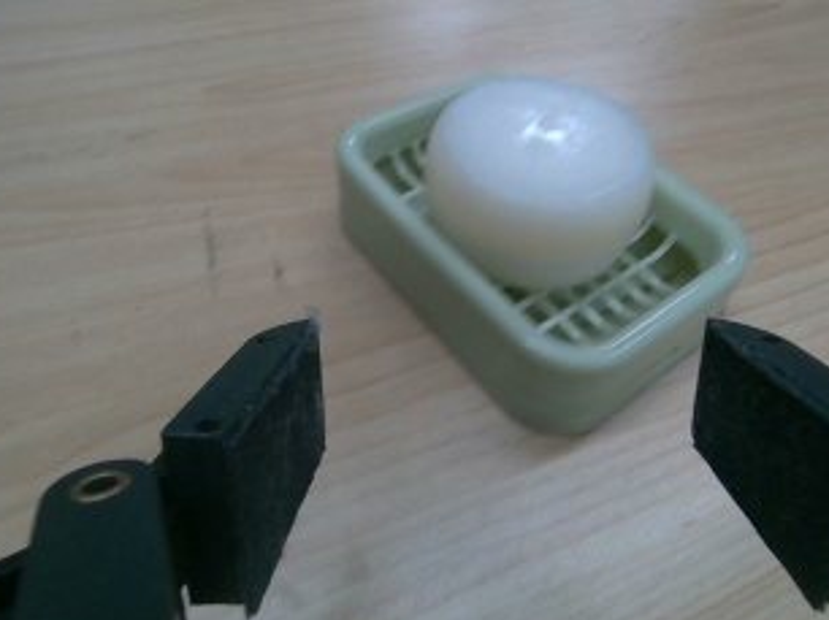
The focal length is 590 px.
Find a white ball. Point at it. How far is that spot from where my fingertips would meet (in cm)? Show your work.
Where the fingertips would meet: pixel (503, 358), depth ≈ 11.2 cm
White ball: pixel (540, 155), depth ≈ 15.4 cm
Forward = object depth − fingertip depth = 15.4 − 11.2 = 4.2 cm
Right of the fingertips ≈ 1.4 cm
Down from the fingertips ≈ -5.1 cm
Distance = √(forward² + right² + down²) = √(4.2² + 1.4² + (-5.1)²) = 6.8 cm
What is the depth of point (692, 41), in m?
0.309
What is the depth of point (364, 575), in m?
0.139
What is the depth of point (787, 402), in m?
0.077
